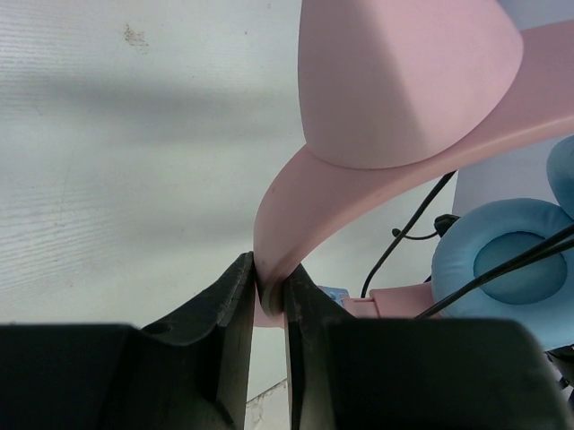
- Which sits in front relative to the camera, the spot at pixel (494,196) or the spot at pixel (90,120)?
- the spot at pixel (90,120)
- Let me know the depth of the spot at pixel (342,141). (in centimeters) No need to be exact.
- 9 cm
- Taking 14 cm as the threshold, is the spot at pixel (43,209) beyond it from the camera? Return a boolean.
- true
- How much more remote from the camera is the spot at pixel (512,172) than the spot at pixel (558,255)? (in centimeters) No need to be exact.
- 52 cm
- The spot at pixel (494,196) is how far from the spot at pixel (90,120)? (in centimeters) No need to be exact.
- 75 cm
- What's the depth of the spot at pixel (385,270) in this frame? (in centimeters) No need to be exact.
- 62 cm
